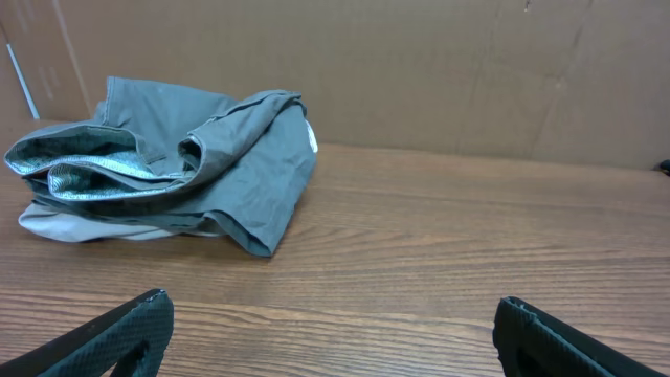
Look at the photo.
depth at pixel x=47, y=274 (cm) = 31
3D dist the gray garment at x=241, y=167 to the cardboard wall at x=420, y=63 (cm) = 36
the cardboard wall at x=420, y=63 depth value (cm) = 55
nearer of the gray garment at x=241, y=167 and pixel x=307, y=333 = pixel x=307, y=333
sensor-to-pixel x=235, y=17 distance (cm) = 52
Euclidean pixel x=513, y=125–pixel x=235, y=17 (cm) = 51
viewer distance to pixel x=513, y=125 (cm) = 61
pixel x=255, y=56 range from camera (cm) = 55
